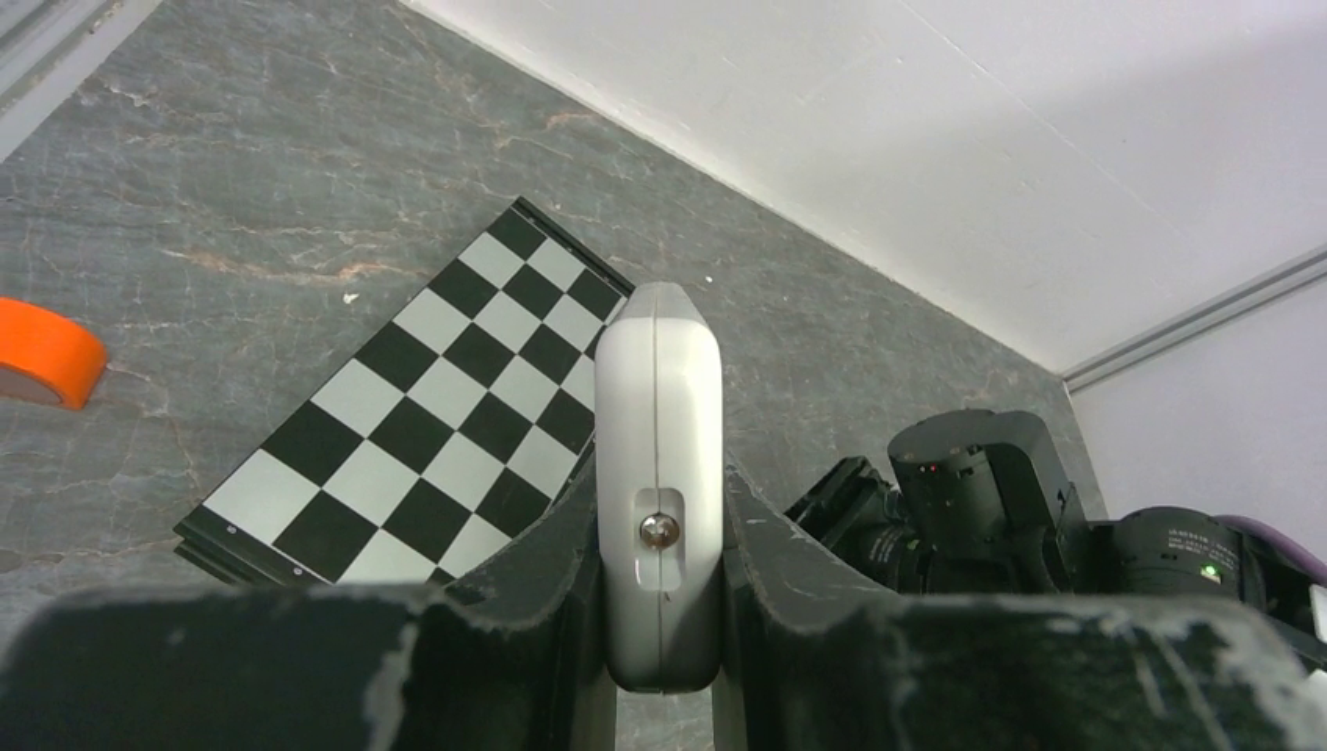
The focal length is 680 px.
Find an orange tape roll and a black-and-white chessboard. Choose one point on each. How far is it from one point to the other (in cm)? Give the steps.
Orange tape roll: pixel (52, 355), depth ≈ 31.0 cm
Black-and-white chessboard: pixel (431, 449), depth ≈ 38.2 cm
Offset across the image ≈ 15.9 cm
Depth offset = 38.2 − 31.0 = 7.2 cm
Straight-line distance = √(offset across the image² + depth offset²) = √(15.9² + 7.2²) = 17.5 cm
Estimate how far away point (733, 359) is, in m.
0.614
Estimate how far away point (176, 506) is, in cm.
33.6
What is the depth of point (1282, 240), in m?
0.793
